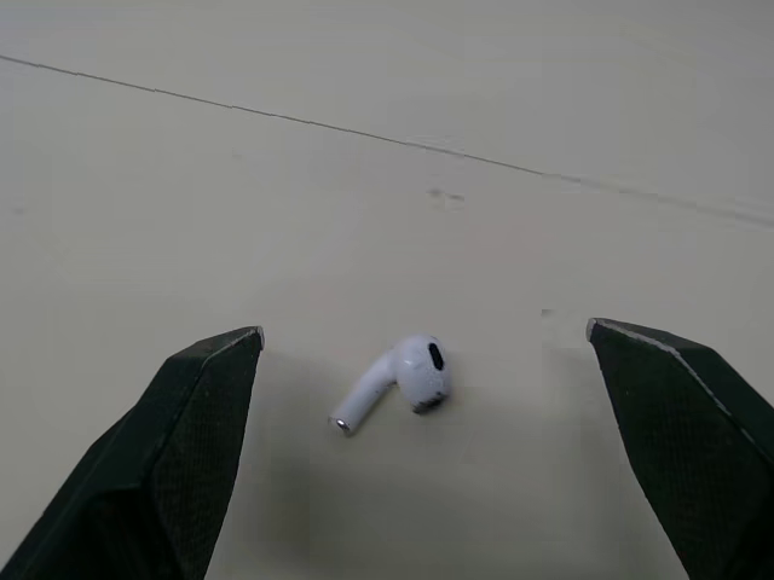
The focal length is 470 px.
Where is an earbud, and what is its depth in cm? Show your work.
Position in the image: (415, 363)
Edge pixels: (330, 422), (445, 359)
Size in the image = √((445 - 330)² + (422 - 359)²) = 131 px
Real size ≈ 3.5 cm
Distance = focal length × real size / size in the image = 470 × 3.5 / 131 = 12.6 cm
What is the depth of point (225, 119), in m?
0.191
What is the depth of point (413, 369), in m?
0.124
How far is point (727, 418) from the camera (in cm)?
6.2
